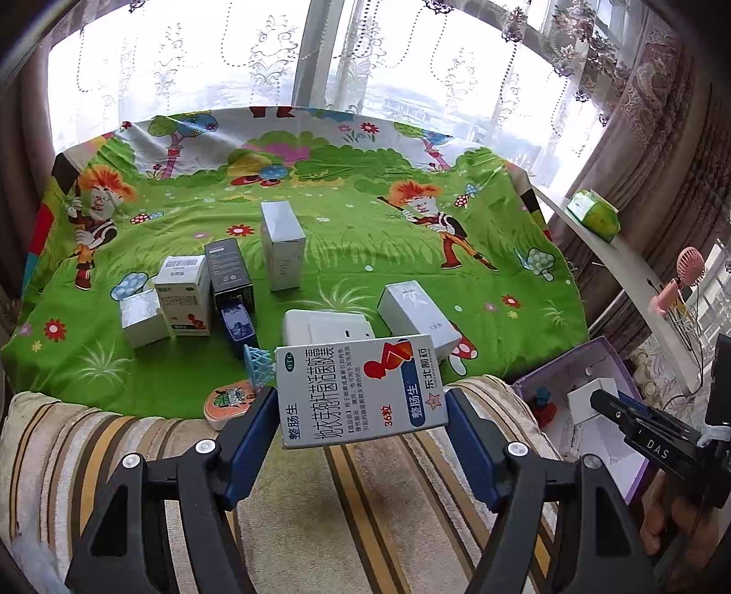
<question>Is the medicine box at (354,390) too wide to grasp if the fingers open to 2.2 centimeters? Yes or no?</question>
<answer>Yes</answer>
<question>To bring the medicine box at (354,390) to the tall white box at (183,279), is the motion to the right or to the left in the image?</question>
<answer>Left</answer>
<question>To place the medicine box at (354,390) at the black box at (232,285), which direction across the image would it travel, left or right?</question>
<answer>Left</answer>
<question>Toward the medicine box at (354,390): does the tall white box at (183,279) go closer to the camera or farther from the camera?</question>
<answer>Closer</answer>
<question>If the black box at (232,285) were slid to the medicine box at (354,390), which way would it move in the image, down or up?</question>
<answer>Down</answer>
<question>The medicine box at (354,390) stays put while the black box at (232,285) is moved to it. Is that move closer to the camera or farther from the camera?</question>
<answer>Closer</answer>
